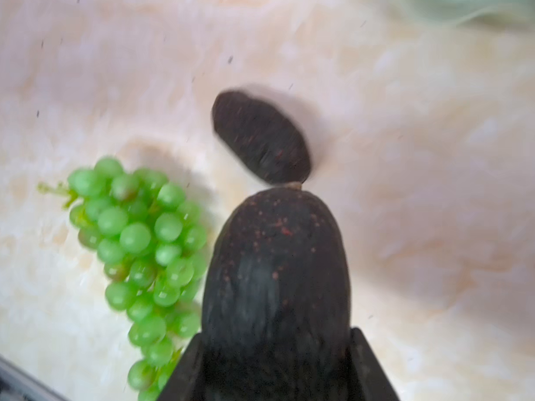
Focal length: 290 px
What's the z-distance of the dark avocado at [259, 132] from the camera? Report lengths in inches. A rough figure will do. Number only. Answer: 8
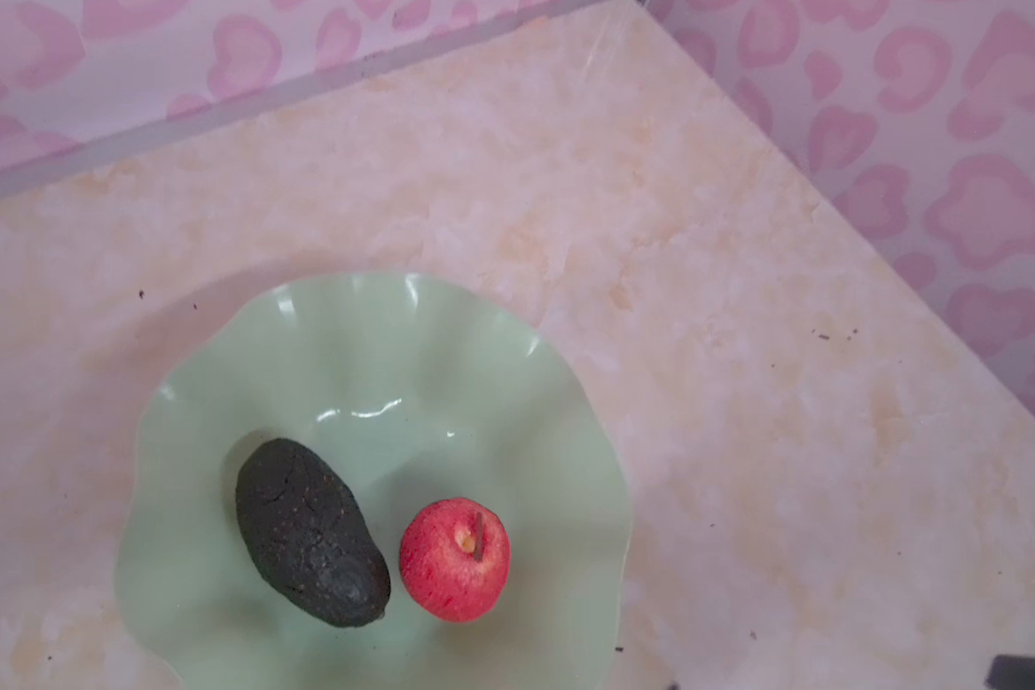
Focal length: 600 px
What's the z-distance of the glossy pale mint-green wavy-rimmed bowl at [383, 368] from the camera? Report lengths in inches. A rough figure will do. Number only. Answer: 13
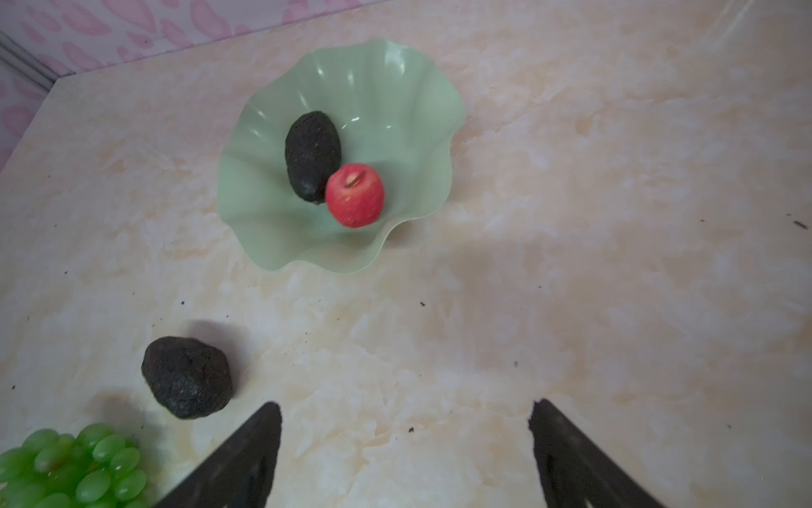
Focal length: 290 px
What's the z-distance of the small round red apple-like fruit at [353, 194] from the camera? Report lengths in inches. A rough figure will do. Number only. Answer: 9
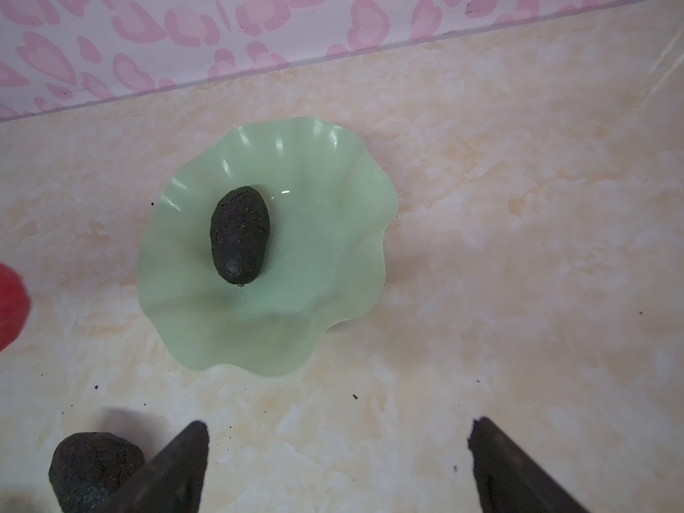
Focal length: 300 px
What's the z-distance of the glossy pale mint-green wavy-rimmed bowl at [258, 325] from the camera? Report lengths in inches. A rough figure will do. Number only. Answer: 11
